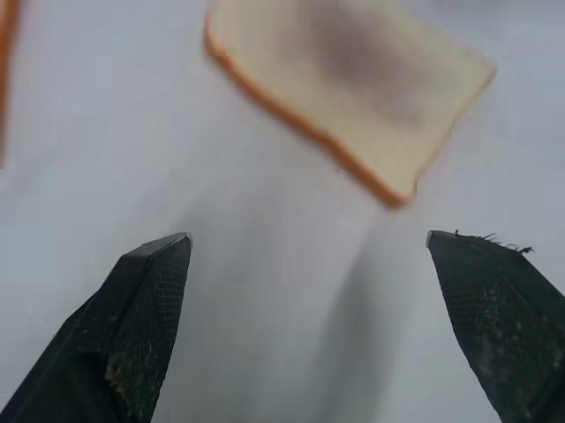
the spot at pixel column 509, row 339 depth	2.6 inches.
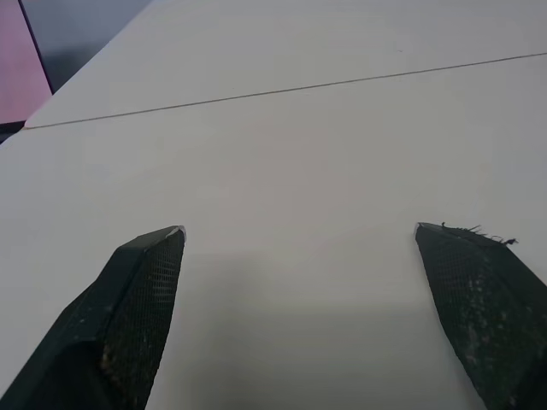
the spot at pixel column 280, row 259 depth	4.3 inches.
